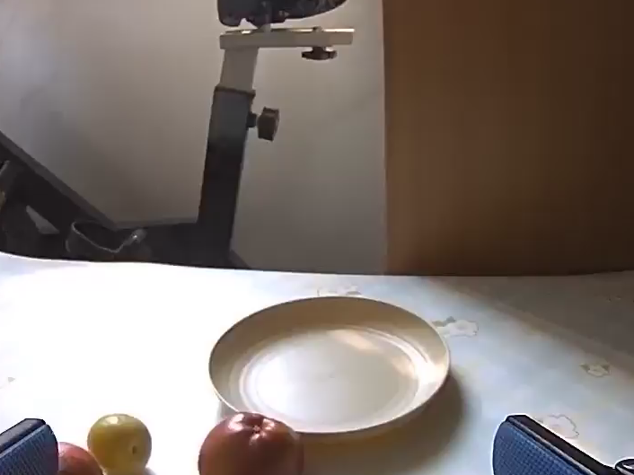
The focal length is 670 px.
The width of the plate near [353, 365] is 19.4 cm.
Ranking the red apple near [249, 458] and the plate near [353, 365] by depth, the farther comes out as the plate.
